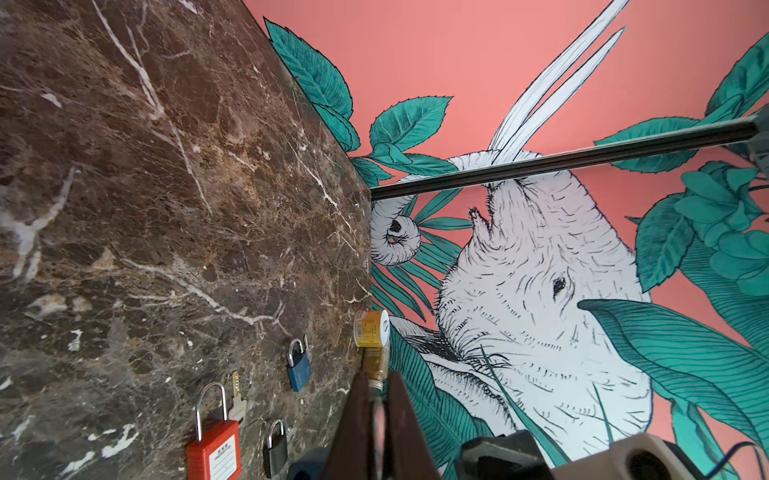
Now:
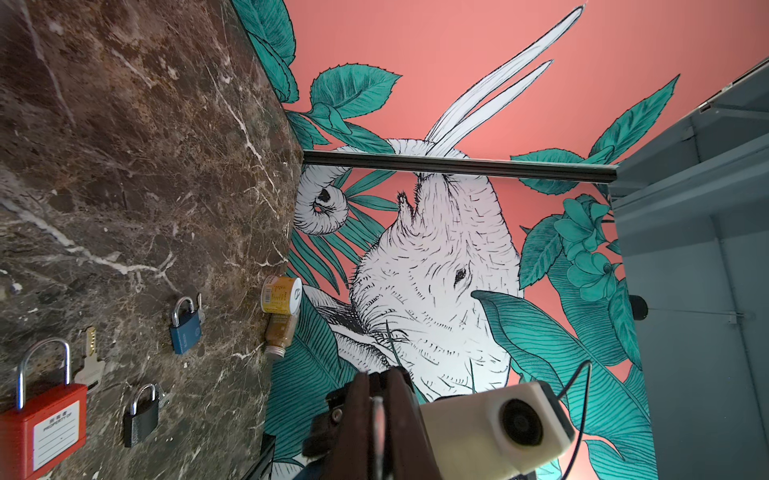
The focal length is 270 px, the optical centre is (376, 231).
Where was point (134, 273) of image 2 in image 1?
[258, 323]
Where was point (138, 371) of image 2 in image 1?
[269, 408]
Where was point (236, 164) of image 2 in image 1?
[318, 216]
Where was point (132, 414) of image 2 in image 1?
[269, 447]
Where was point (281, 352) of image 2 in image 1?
[379, 385]
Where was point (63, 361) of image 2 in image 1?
[220, 401]
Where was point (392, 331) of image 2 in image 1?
[489, 356]
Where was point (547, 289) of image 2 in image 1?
[684, 287]
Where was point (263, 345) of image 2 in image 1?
[362, 379]
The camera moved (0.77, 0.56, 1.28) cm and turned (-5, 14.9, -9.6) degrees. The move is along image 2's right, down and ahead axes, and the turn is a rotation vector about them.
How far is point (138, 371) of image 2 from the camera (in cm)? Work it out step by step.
In image 1: (269, 408)
Lens distortion: small, but non-square pixels can throw off triangulation
Estimated depth ≈ 28.1 cm
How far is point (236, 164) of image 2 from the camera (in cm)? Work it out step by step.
In image 1: (318, 216)
Lens distortion: small
Without the rotation = (318, 216) rotated by (5, -14.9, 9.6) degrees = (243, 173)
Parallax in y = 173 - 164 = 9 px, too small to triangulate
Estimated depth ≈ 43.7 cm
